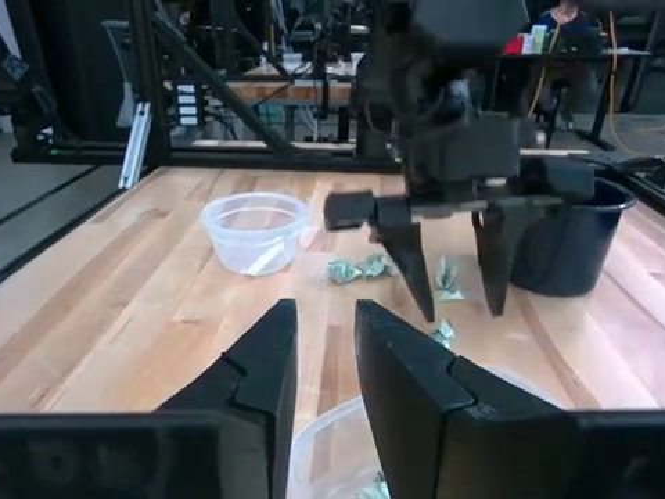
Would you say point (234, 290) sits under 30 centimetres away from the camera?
no

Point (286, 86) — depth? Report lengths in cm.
About 171.0 centimetres from the camera.

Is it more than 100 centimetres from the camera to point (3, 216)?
yes

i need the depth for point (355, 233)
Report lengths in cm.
I'd estimate 54.8 centimetres.

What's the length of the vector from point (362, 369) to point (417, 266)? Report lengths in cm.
24.8 centimetres or so.

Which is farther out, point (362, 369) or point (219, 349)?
That would be point (219, 349).

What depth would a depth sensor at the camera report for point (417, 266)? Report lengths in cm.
Around 34.3 centimetres.

